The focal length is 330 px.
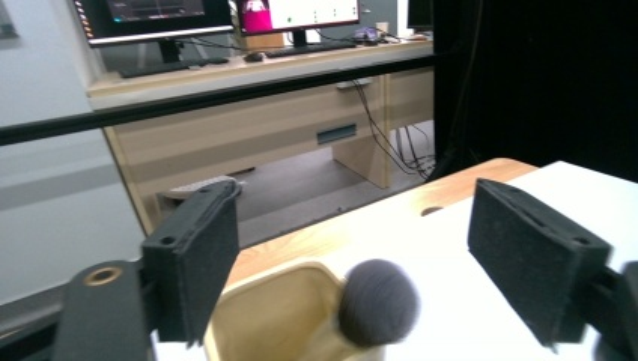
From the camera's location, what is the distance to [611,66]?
102.7 centimetres

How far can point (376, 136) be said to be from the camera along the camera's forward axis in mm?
1673

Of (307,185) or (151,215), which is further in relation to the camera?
(307,185)

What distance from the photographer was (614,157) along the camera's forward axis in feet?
3.567

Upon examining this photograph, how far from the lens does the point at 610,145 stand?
1090mm

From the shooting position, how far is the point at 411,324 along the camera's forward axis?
0.133m

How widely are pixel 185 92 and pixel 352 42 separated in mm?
890

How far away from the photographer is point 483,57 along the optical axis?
1298mm

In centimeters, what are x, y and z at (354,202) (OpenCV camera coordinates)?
(17.9, 11.2, 169.3)

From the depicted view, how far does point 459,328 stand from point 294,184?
1.688 m

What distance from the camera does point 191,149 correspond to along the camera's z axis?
1299 millimetres

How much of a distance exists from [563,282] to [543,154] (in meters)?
1.532

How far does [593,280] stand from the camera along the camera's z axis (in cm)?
6.5

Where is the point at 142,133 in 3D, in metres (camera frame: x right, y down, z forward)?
(-0.651, -0.174, 1.192)

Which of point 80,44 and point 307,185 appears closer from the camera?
point 80,44

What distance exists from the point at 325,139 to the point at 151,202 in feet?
2.672

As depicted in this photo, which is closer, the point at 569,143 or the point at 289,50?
the point at 569,143

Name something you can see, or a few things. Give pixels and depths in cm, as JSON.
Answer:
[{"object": "dark grey fuzzy ball", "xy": [376, 301], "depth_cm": 12.9}]
